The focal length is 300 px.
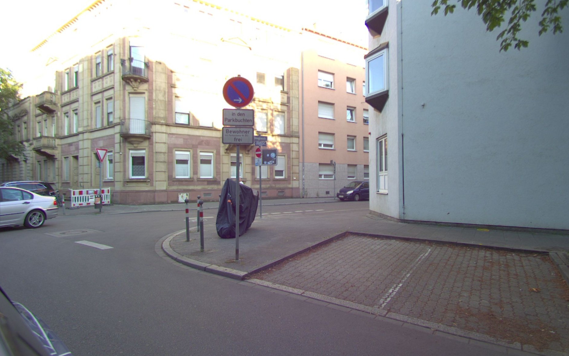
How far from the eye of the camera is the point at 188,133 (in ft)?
68.1

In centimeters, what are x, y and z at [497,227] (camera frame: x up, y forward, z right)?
(-130, 825, 575)

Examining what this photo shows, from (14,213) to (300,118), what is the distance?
20086 mm

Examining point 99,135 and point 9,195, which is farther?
point 99,135

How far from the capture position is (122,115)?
1939 cm

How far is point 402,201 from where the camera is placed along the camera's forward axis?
965cm

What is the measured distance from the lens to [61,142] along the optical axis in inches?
980

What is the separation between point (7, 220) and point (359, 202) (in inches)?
801

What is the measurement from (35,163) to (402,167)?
33064 mm

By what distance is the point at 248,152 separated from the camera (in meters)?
22.9

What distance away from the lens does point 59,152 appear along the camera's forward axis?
25.0 metres

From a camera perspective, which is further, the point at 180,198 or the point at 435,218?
the point at 180,198

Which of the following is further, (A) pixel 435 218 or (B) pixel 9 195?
(B) pixel 9 195

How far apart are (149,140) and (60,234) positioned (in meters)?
11.4

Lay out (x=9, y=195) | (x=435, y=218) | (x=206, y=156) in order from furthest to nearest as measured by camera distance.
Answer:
(x=206, y=156), (x=9, y=195), (x=435, y=218)

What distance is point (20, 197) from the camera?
34.9 ft

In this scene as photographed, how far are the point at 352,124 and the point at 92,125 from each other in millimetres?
21824

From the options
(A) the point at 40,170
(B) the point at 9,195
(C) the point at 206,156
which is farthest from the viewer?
(A) the point at 40,170

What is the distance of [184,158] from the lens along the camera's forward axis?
815 inches

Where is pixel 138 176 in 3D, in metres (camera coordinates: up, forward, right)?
(0.12, 19.39, -9.37)

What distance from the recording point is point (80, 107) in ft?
74.5

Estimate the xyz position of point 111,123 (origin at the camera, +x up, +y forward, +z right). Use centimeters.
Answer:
(371, 2121, -1219)

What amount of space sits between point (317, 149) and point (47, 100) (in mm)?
22668
